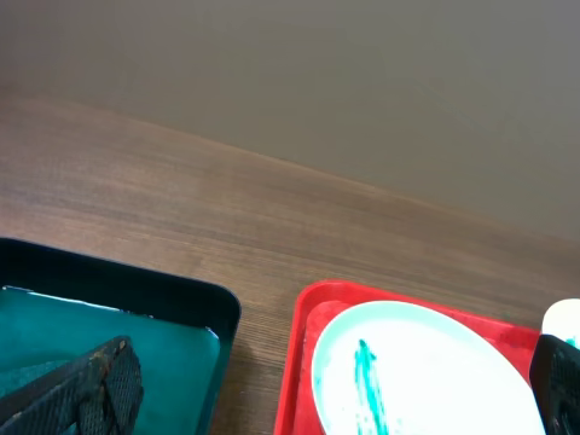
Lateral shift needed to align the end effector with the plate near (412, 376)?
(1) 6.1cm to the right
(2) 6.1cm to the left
1
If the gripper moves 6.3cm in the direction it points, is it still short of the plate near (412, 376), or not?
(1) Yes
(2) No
1
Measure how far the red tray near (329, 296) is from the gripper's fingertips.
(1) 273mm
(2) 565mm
1
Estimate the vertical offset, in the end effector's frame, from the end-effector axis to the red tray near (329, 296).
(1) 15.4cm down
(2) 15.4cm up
1
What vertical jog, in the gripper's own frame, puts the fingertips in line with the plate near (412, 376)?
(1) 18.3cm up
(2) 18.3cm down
2
